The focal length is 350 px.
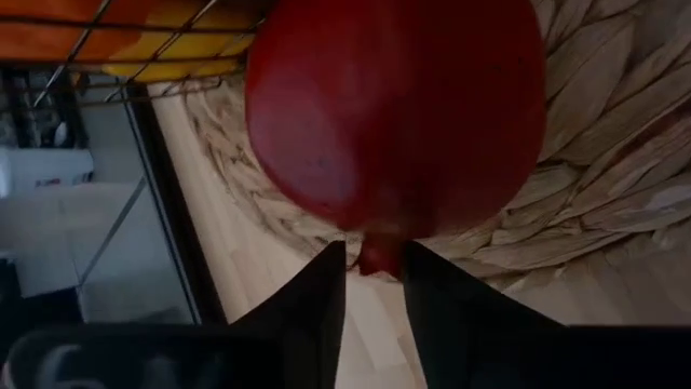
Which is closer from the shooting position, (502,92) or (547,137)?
(502,92)

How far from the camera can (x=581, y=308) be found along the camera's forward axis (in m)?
0.120

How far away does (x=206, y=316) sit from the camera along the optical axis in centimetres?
27.3

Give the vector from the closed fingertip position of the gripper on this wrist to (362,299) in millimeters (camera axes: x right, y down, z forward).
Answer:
(-3, 34, 73)

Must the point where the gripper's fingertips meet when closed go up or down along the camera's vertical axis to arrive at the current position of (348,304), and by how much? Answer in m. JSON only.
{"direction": "down", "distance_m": 0.038}

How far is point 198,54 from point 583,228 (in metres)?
0.167

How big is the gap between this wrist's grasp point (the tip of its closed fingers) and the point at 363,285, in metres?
0.076

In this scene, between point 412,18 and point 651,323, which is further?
point 651,323

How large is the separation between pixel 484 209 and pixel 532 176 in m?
0.041

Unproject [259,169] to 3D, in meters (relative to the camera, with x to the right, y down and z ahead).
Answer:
(-0.054, -0.018, 0.214)

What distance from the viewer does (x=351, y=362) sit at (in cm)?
19.3

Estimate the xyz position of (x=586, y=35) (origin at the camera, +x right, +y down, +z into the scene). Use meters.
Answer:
(0.070, -0.048, 0.102)

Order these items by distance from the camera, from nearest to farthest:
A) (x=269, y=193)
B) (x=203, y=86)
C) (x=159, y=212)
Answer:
(x=269, y=193) < (x=203, y=86) < (x=159, y=212)

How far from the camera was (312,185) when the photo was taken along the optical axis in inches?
3.34

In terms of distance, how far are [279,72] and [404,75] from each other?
0.030m

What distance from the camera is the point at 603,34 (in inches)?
3.92

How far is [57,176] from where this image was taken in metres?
2.908

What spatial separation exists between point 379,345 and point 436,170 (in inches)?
5.17

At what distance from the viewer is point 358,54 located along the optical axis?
2.69 inches

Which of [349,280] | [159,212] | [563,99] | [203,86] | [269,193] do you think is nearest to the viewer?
[563,99]

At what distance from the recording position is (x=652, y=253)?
4.16 inches

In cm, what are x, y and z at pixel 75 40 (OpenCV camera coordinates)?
(-8.8, -5.1, 11.2)

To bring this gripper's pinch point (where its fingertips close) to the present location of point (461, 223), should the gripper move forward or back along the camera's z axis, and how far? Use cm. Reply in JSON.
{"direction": "back", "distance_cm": 2.1}

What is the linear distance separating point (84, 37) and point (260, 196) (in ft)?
0.395

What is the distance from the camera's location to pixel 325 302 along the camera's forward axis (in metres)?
0.066

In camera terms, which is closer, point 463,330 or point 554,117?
point 463,330

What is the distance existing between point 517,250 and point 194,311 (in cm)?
24.5
